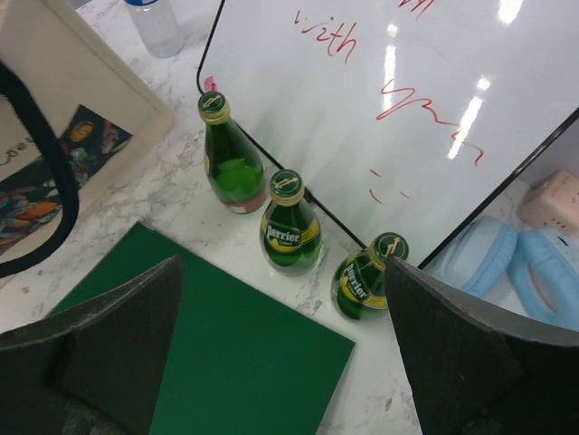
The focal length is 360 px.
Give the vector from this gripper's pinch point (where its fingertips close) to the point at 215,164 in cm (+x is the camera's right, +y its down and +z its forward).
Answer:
(-7.5, -7.8, 22.9)

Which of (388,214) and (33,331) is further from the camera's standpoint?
(388,214)

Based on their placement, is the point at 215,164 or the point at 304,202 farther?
the point at 215,164

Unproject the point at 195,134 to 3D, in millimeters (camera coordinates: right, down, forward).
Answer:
(-139, -126, 533)

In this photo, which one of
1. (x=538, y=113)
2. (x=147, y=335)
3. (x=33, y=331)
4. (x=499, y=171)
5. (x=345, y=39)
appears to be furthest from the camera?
(x=345, y=39)

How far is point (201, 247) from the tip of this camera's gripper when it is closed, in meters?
0.33

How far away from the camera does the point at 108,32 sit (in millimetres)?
632

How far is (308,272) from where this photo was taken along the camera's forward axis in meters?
0.44

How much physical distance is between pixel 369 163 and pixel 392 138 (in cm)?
3.8

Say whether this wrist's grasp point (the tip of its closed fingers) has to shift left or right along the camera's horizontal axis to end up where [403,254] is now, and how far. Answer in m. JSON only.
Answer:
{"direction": "right", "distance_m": 0.084}

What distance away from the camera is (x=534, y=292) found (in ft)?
1.27

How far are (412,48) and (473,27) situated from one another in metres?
0.05

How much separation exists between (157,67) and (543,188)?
1.958ft

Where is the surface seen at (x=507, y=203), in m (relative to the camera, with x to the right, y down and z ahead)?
(0.294, -0.020, 0.468)

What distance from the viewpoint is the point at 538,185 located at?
46.0 cm

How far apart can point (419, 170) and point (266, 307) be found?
23.0cm

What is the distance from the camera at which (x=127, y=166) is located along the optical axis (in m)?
0.50

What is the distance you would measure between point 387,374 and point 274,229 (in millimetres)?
213

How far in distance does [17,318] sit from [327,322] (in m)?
0.38

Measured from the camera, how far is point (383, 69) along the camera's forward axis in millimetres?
367

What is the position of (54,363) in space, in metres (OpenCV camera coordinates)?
(-0.045, 0.028, 0.068)

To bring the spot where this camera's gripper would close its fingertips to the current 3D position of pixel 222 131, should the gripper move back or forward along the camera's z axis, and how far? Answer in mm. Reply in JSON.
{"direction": "forward", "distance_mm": 192}

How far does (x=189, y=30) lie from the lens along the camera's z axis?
24.68 inches

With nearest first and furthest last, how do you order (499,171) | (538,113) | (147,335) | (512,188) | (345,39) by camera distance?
(147,335) → (538,113) → (499,171) → (345,39) → (512,188)

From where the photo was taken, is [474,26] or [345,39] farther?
[345,39]

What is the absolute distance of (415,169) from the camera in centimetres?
36.9

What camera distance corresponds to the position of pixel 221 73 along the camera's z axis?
0.50 m
